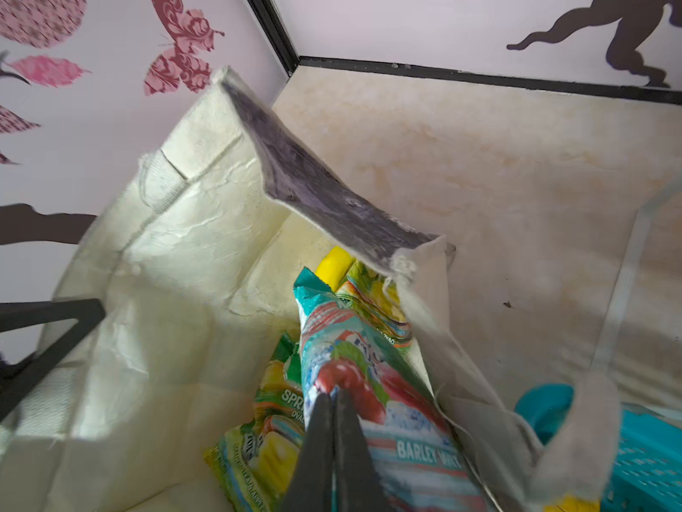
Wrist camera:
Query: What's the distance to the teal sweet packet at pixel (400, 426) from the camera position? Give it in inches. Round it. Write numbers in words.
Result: Four inches
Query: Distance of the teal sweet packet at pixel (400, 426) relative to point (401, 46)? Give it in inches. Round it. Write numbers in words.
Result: Twenty-three inches
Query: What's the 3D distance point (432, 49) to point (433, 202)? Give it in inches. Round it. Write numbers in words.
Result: Eleven inches
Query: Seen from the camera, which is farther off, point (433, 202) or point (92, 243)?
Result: Point (433, 202)
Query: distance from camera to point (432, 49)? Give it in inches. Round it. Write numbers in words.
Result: Nineteen inches
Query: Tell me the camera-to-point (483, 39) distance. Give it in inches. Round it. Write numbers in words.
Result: Seventeen inches
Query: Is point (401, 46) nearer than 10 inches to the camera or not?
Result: No
